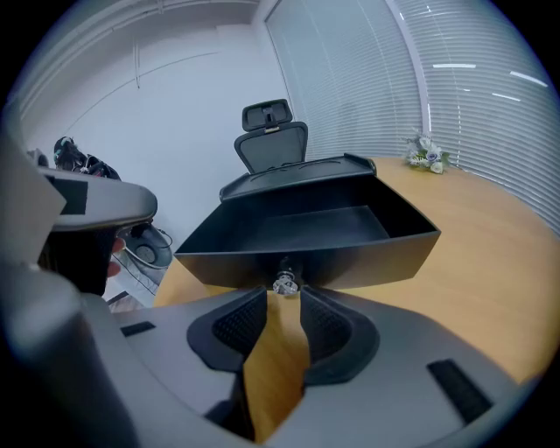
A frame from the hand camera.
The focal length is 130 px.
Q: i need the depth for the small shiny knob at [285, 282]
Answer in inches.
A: 4.0 in.
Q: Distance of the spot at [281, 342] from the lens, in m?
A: 0.089 m.
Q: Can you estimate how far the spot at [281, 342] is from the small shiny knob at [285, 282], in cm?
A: 5.4 cm.
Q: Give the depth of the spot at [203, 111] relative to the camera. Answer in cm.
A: 87.9 cm.
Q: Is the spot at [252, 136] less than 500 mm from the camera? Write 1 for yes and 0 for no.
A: 0
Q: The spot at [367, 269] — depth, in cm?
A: 10.7 cm.
